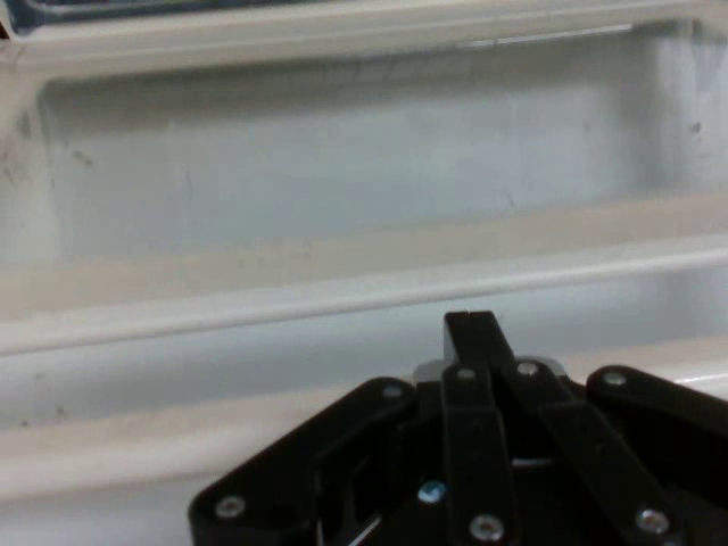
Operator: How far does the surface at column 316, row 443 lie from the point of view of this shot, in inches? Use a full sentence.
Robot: The range from the camera to the surface at column 316, row 443 is 4.8 inches.
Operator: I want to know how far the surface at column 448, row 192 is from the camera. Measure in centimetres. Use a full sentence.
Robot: The surface at column 448, row 192 is at a depth of 38.4 centimetres.
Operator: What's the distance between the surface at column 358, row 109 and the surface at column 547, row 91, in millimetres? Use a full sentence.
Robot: Measured in 3D, the distance from the surface at column 358, row 109 to the surface at column 547, row 91 is 108 millimetres.
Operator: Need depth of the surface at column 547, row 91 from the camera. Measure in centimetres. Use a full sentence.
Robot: The depth of the surface at column 547, row 91 is 39.5 centimetres.
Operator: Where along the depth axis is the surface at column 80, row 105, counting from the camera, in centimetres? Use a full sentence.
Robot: The z-distance from the camera to the surface at column 80, row 105 is 38.6 centimetres.
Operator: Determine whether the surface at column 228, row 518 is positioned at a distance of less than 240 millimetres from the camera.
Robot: yes
